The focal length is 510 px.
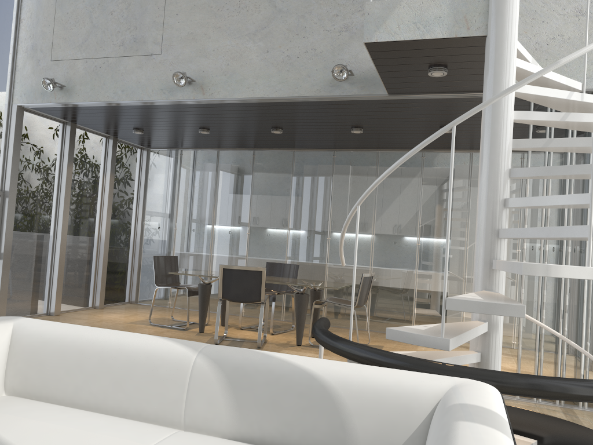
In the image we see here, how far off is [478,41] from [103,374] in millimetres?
3134

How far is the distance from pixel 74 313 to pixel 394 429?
6.49 meters

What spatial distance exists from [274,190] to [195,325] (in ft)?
7.99

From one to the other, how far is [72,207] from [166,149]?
1977mm

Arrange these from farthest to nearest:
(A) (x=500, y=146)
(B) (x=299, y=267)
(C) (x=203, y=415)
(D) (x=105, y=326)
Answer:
(B) (x=299, y=267), (D) (x=105, y=326), (A) (x=500, y=146), (C) (x=203, y=415)

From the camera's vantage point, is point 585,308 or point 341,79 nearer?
point 585,308

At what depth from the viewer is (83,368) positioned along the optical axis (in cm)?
244

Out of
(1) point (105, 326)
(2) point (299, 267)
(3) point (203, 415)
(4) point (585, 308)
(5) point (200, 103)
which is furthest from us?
(2) point (299, 267)

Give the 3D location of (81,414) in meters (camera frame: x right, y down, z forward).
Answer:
(-0.97, 0.86, 2.31)

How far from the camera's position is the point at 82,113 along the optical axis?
21.6ft

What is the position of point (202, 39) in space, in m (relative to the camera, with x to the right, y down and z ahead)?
(-1.02, -1.99, 5.57)

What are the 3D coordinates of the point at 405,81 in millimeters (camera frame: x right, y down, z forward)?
(958, -1233, 4507)

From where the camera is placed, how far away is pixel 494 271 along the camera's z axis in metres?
3.30

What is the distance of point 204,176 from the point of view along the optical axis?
8.57 m

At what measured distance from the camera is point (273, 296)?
22.2ft

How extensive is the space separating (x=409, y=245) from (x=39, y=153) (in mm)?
5248

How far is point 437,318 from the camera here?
7.28m

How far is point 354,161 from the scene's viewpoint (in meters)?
7.78

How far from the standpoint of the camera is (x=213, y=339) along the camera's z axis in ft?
20.2

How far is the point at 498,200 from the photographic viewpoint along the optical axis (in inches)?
131

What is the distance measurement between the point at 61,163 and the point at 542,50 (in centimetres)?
612

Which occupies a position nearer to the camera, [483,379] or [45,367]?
[483,379]

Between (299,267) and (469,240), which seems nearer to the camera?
(469,240)
